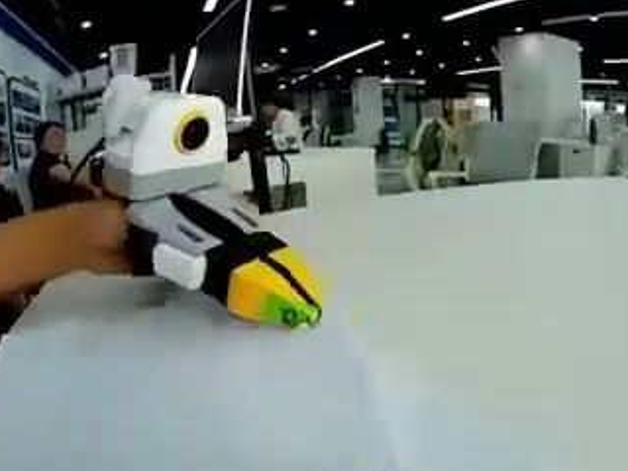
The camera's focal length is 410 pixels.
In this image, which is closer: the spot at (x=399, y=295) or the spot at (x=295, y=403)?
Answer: spot at (x=295, y=403)
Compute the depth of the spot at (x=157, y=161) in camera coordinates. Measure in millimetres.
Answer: 248
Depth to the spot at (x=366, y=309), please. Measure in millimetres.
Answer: 246
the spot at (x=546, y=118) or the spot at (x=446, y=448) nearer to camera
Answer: spot at (x=446, y=448)
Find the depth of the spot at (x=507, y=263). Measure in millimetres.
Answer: 300
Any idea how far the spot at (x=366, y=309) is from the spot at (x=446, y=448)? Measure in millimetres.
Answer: 126
